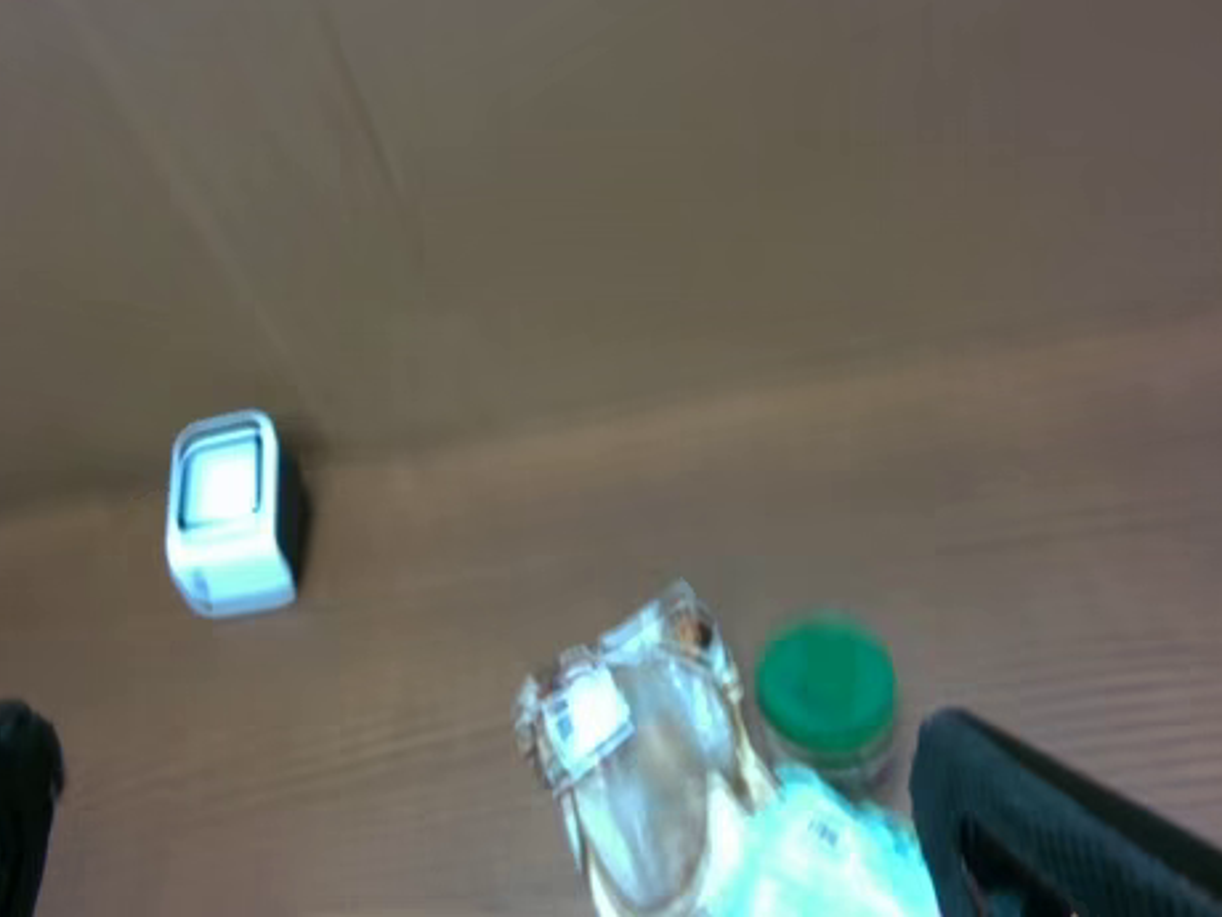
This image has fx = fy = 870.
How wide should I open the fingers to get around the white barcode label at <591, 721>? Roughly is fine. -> 0.05 m.
